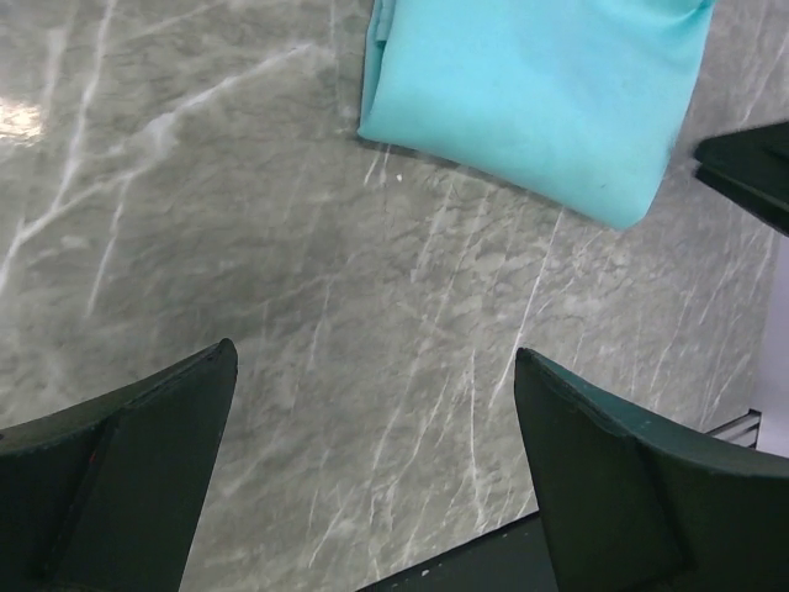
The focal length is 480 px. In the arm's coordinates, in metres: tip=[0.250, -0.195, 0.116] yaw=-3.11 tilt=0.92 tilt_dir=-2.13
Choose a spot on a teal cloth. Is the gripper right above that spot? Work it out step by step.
Teal cloth: at (555, 98)
Spot straight below the gripper: (255, 307)
Error right in the picture ≈ 0.150 m
Error up in the picture ≈ 0.109 m
Picture right, in the arm's axes = (cos(yaw), sin(yaw)) = (cos(-3.11), sin(-3.11)) = (-1.000, -0.032)
Picture up, in the arm's axes = (-sin(yaw), cos(yaw)) = (0.032, -1.000)
Move = error right × picture right + error up × picture up = 0.150 × (-1.000, -0.032) + 0.109 × (0.032, -1.000) = (-0.147, -0.114) m
Goal = tip + move = (0.250, -0.195) + (-0.147, -0.114) = (0.103, -0.309) m
Length of the move = √((-0.147)² + (-0.114)²) = 0.186 m
Lined up (within 0.02 m)? 0.186 ≥ 0.02, so no
